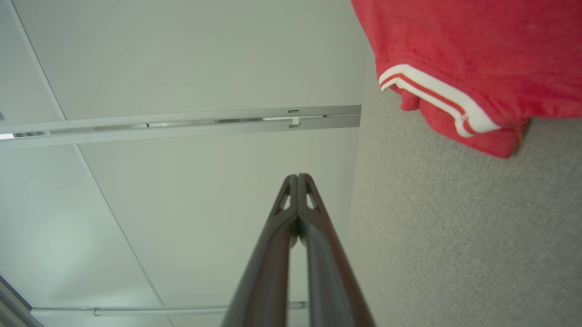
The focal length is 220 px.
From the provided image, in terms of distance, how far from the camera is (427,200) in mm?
187

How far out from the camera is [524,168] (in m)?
0.11

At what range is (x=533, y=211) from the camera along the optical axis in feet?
0.35

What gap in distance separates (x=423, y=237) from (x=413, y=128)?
96 millimetres

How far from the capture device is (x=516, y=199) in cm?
11.5

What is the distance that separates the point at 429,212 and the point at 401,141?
7.0cm

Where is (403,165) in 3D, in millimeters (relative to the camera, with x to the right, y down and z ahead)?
(111, 4, 219)

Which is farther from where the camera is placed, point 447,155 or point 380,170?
point 380,170

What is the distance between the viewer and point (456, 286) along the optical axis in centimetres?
16.3

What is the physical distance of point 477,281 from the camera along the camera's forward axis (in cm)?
14.5

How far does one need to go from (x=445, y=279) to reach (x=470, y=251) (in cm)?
4.2

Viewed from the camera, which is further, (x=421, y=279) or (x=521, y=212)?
(x=421, y=279)

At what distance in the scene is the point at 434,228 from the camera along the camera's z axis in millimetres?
181

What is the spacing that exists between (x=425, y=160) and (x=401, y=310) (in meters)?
0.18

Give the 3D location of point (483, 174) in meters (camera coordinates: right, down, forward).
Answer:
(0.118, 0.008, 0.134)

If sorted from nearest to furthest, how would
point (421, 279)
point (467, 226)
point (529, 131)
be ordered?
1. point (529, 131)
2. point (467, 226)
3. point (421, 279)

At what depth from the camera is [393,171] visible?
23.7cm
